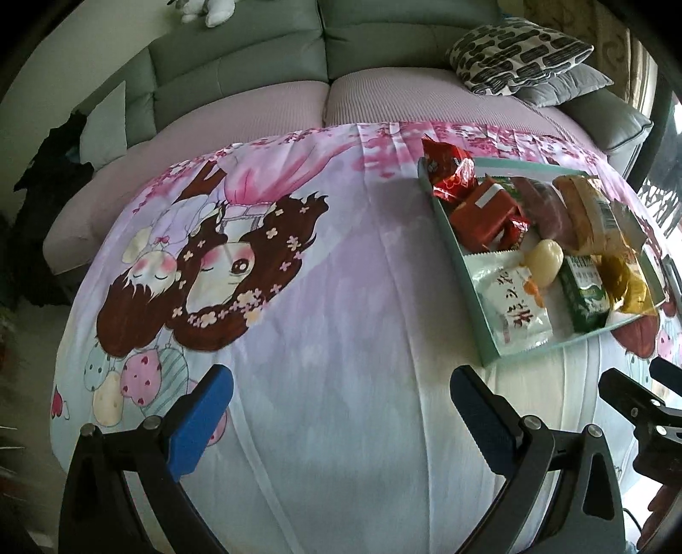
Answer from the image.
Question: is the spot at (239,412) nearer to camera compared to the spot at (209,98)
Answer: yes

Question: is the spot at (212,111) nearer to camera compared to the spot at (423,281)
Answer: no

Question: is the spot at (325,364) nearer to camera compared to the spot at (323,226)
Answer: yes

Question: Distance of the spot at (488,169) from camera < 0.2 metres?
Answer: no

Question: What is the distance between the spot at (325,364) and the spot at (323,226), measured point to point? Use a full sentence.
Answer: Between the spot at (325,364) and the spot at (323,226), the distance is 0.138 metres.

Question: Quick check: how far is the spot at (423,281) from the spot at (209,98)? Use a full sentence.
Answer: The direct distance between the spot at (423,281) and the spot at (209,98) works out to 1.071 metres.

